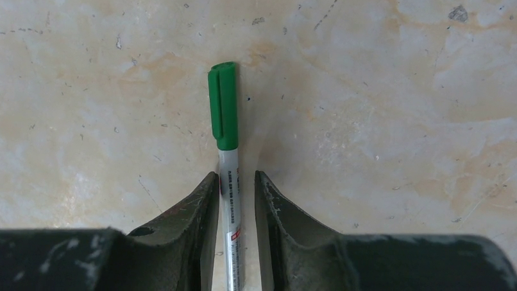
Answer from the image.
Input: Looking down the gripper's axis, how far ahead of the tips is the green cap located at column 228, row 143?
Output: 0.008m ahead.
